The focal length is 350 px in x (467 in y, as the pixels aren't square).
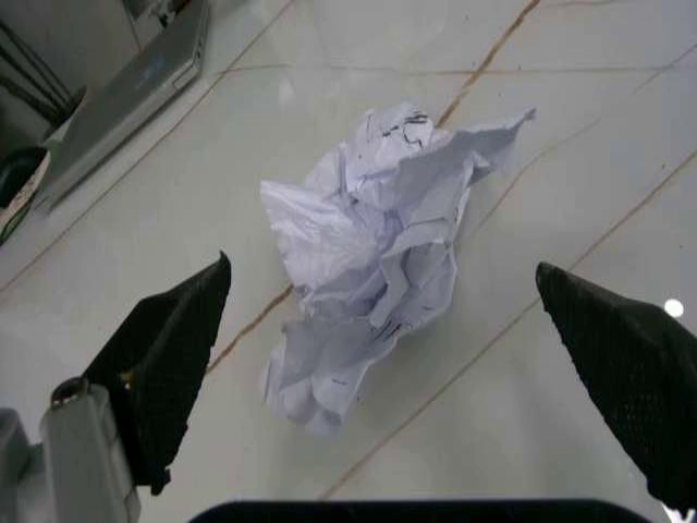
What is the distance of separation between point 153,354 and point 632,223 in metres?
0.18

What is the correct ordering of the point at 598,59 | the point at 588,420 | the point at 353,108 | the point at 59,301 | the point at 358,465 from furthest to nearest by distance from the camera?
the point at 59,301, the point at 353,108, the point at 598,59, the point at 358,465, the point at 588,420

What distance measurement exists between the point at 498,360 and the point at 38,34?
289.4cm

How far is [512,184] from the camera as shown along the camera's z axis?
7.29 inches

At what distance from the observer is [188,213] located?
0.33 meters

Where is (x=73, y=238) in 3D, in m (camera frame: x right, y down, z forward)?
(-0.349, -0.024, 0.451)

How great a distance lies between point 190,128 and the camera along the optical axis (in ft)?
1.36

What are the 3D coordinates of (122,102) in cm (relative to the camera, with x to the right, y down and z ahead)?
(-33.0, -17.8, 52.1)

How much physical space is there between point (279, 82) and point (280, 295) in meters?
0.20

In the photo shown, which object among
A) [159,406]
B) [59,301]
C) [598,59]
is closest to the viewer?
[159,406]

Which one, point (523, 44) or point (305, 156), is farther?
point (305, 156)

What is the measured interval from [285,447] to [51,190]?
546mm

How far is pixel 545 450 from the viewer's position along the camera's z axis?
5.24 inches

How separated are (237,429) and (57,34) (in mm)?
2739

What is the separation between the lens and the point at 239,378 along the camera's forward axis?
0.22 metres

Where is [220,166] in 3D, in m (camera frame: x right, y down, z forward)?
(-0.120, -0.070, 0.341)

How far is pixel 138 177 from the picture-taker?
16.88 inches

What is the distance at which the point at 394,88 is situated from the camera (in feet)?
0.86

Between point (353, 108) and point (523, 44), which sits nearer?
point (523, 44)

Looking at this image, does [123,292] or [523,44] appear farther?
[123,292]

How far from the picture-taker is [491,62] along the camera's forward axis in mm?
227

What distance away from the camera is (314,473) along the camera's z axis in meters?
0.17

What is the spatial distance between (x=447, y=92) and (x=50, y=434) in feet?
0.78
